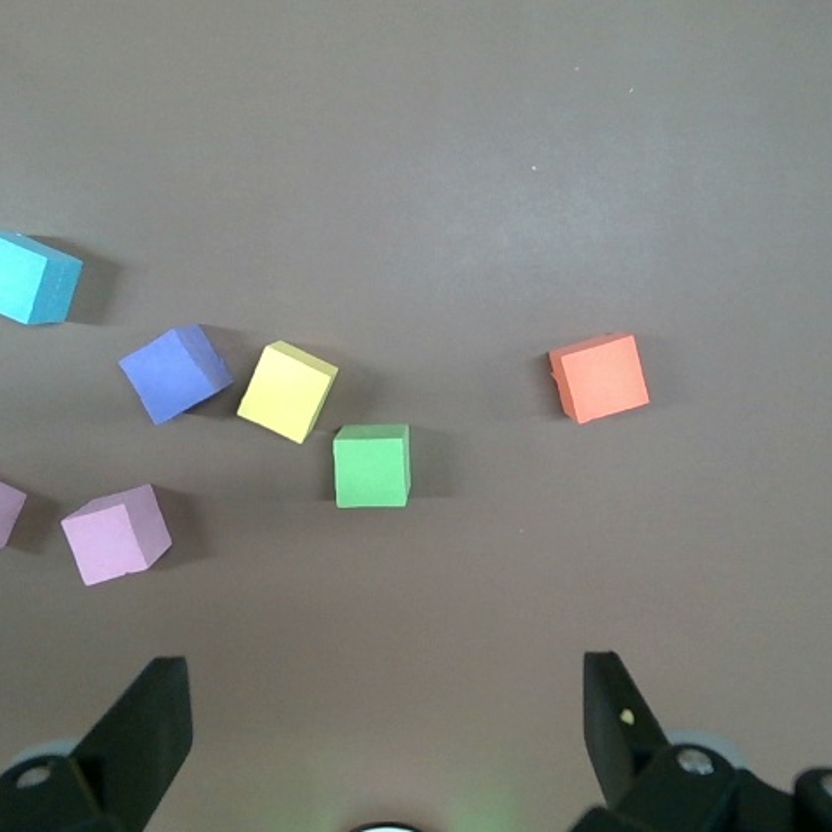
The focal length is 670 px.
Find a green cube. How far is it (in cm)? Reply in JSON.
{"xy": [371, 465], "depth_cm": 56.6}
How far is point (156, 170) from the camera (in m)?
0.58
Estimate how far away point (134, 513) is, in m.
0.59
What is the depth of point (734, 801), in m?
0.10
